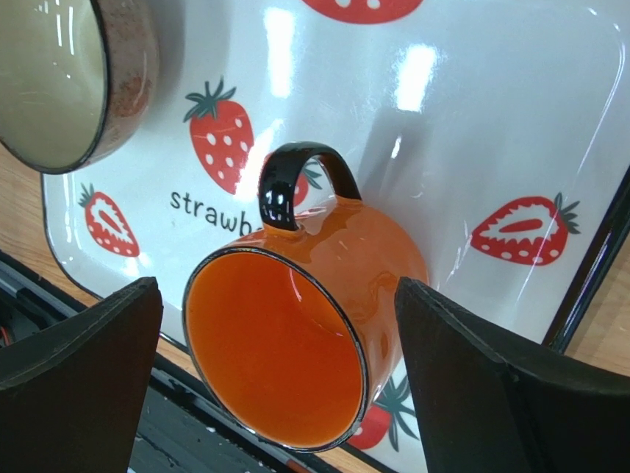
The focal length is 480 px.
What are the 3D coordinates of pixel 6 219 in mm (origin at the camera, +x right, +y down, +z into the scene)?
(-293, -16, 426)

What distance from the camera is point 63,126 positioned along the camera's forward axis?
27.4 cm

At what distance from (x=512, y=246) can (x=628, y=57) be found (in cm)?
8.1

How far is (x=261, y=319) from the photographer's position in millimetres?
238

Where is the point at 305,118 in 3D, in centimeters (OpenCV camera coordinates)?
(-0.5, -6.0, 24.1)

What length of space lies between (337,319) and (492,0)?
0.163m

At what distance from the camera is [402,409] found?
0.887ft

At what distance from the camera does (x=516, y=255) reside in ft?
0.699

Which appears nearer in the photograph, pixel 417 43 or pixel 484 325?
pixel 484 325

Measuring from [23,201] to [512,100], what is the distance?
1.301 feet

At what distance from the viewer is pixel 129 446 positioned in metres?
0.116

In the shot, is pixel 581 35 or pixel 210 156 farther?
pixel 210 156

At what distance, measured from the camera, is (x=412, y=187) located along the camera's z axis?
0.740ft

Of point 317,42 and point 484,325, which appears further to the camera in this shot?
point 317,42

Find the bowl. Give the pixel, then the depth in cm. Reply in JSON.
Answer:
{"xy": [51, 64], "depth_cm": 28.1}

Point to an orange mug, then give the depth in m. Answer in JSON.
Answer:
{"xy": [301, 324], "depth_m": 0.257}

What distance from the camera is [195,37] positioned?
25.6 cm

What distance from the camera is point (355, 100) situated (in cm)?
22.5

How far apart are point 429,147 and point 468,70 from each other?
0.115 ft
